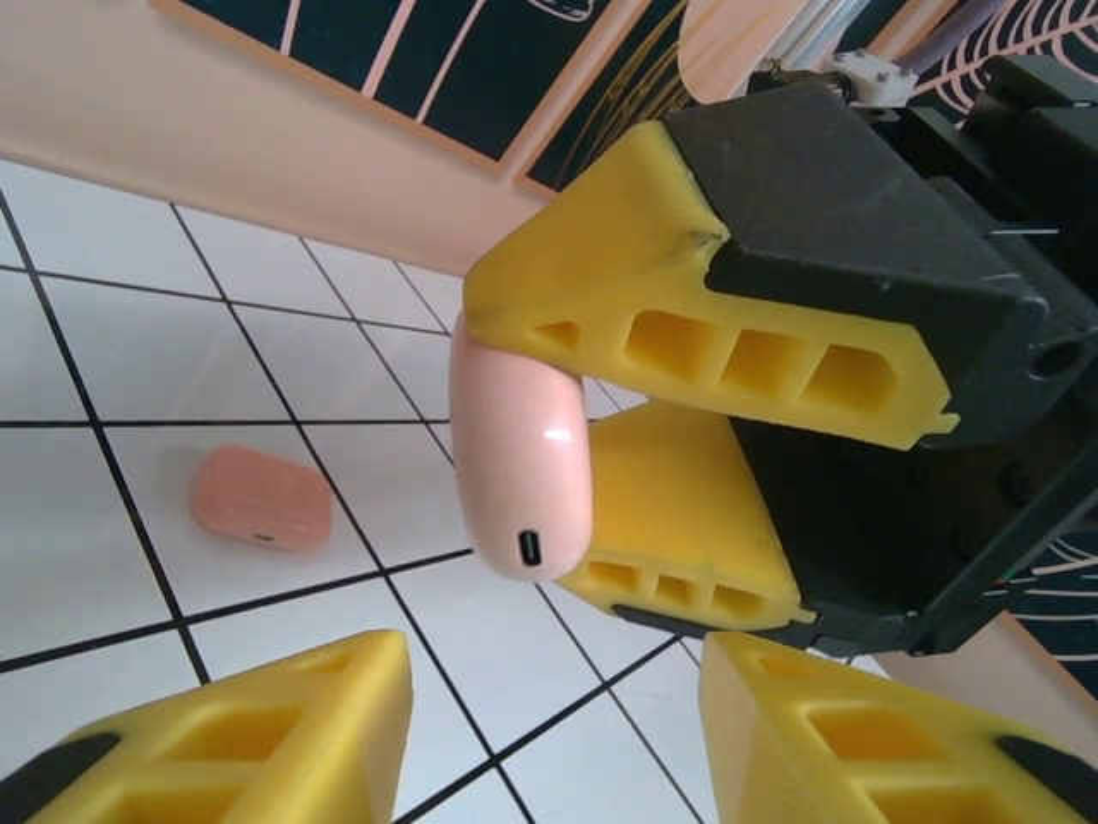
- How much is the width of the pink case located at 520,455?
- About 20 mm.
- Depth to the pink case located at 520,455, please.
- About 95 mm.
